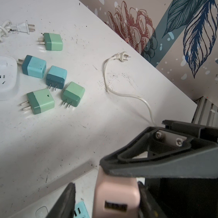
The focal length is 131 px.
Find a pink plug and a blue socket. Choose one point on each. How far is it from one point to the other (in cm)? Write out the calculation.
Pink plug: at (115, 200), depth ≈ 7.1 cm
Blue socket: at (80, 215), depth ≈ 20.4 cm
Offset in the image plane ≈ 11.4 cm
Depth offset = 20.4 − 7.1 = 13.3 cm
Straight-line distance = √(offset in the image plane² + depth offset²) = √(11.4² + 13.3²) = 17.5 cm
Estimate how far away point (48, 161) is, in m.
0.252
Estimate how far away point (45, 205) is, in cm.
19.7
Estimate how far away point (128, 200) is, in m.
0.070
